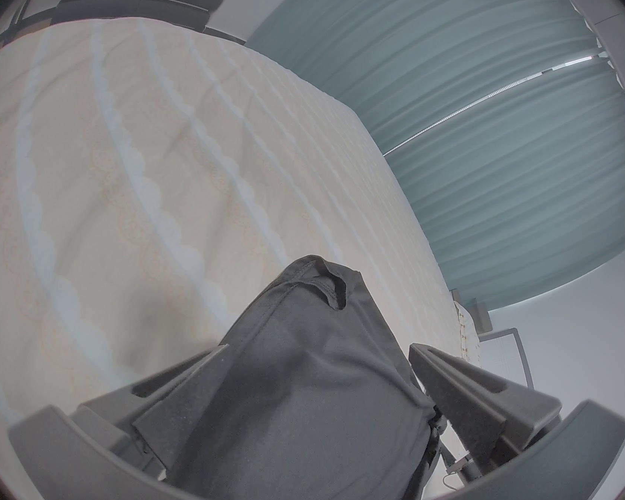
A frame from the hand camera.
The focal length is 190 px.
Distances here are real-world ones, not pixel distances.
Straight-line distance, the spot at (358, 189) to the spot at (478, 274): sixty-four inches.
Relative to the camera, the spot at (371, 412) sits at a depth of seven inches.
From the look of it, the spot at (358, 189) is sixteen inches from the camera.
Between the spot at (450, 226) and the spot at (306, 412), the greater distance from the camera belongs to the spot at (450, 226).
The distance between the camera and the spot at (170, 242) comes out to four inches.
